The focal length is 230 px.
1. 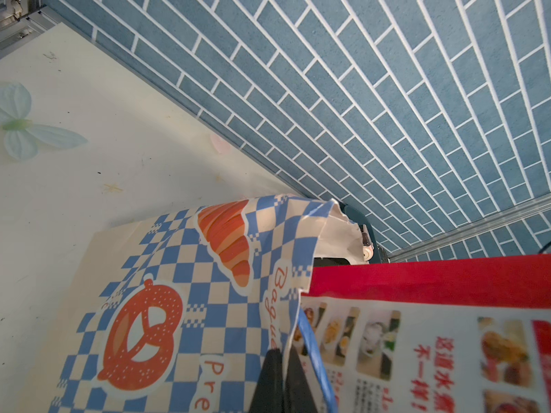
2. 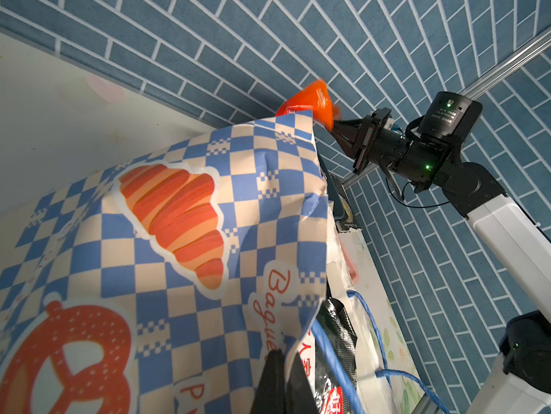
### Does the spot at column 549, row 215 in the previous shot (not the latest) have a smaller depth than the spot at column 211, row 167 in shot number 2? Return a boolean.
false

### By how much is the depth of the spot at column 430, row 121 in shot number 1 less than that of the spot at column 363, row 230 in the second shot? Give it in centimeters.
39.6

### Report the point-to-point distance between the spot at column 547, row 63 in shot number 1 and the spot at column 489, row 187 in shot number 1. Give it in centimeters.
34.7

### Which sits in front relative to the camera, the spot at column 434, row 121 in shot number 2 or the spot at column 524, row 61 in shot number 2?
spot at column 434, row 121 in shot number 2

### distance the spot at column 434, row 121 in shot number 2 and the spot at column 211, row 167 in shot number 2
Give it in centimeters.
34.3

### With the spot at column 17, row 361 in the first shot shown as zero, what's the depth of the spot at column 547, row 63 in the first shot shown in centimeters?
21.0

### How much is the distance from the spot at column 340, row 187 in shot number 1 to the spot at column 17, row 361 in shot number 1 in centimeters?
70.4

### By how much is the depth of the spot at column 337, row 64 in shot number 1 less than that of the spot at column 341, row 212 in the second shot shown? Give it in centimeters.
28.6

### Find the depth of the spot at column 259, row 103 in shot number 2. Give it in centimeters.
58.2

